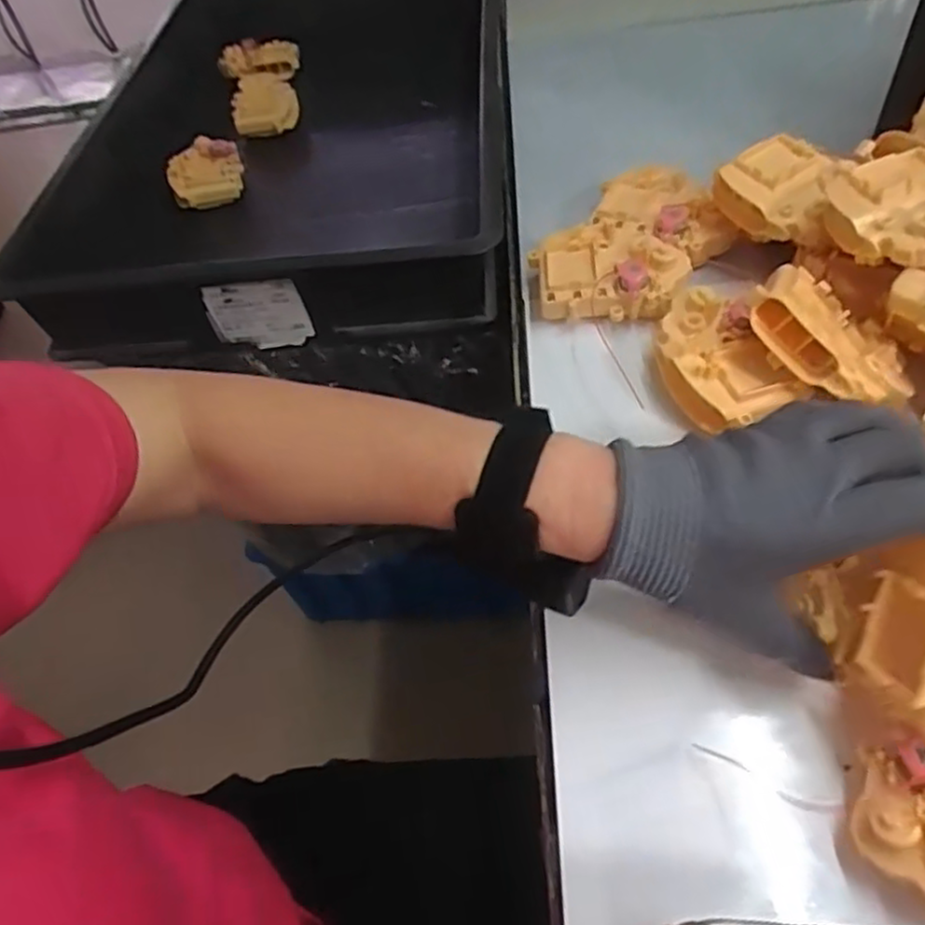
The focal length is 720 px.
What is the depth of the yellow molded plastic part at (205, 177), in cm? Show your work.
Edges: (165, 172), (244, 172)
True span ≈ 8.2 cm
Apparent span = 244 - 165 = 79 px
Distance from the camera = focal length · true span / apparent span = 720 · 8.2 / 79 = 74.7 cm
